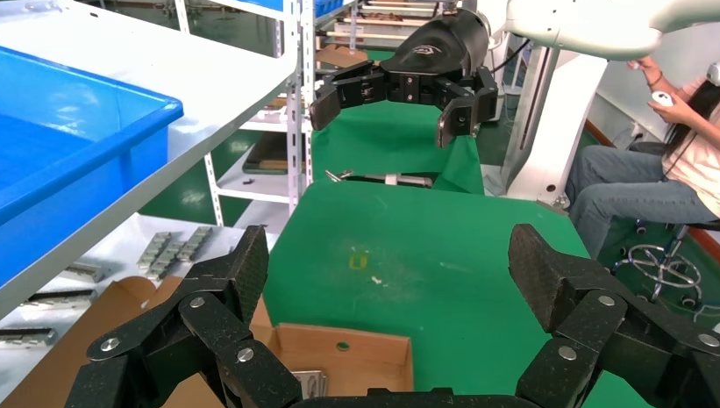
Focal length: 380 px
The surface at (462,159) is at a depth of 52.3 inches.
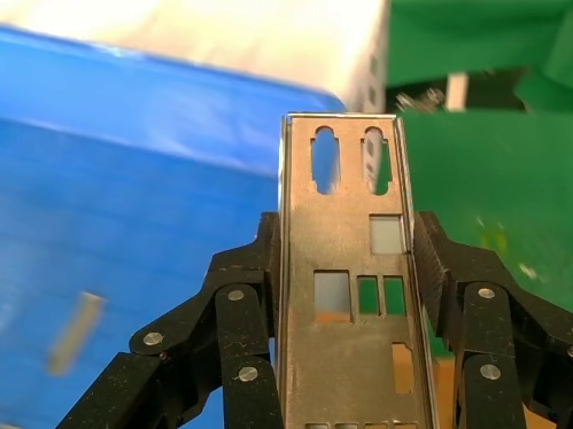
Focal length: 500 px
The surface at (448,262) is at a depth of 5.2 inches.
